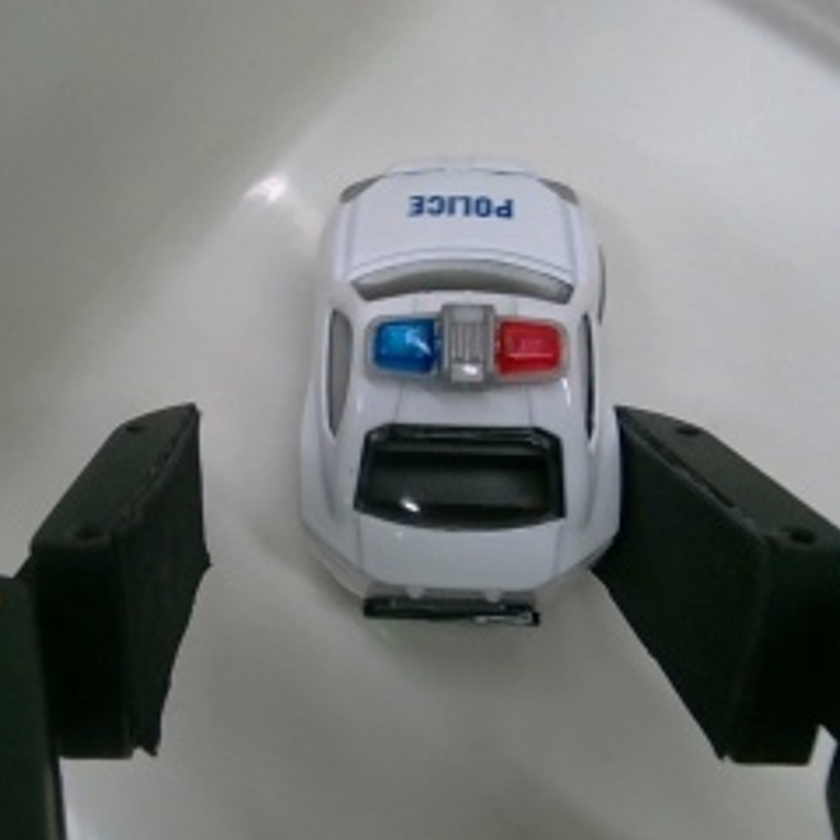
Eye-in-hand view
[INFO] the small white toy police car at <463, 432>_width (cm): 3.4
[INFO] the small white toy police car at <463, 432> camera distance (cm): 8.4
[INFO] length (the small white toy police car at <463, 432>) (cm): 6.0
